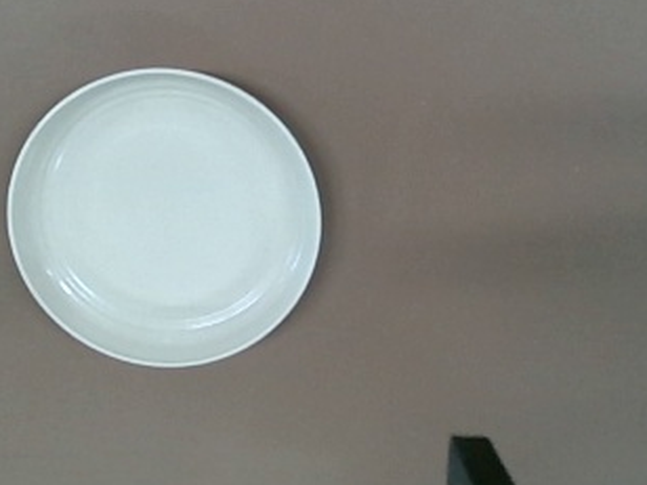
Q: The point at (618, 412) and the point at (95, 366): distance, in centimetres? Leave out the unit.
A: 36.5
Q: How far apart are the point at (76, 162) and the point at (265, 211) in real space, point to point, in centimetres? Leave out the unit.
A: 12.5
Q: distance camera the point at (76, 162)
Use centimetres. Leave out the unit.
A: 51.0
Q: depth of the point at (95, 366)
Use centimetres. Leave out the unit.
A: 57.0
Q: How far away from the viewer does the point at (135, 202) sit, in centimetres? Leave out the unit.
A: 52.3
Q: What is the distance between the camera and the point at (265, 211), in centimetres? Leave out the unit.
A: 52.6
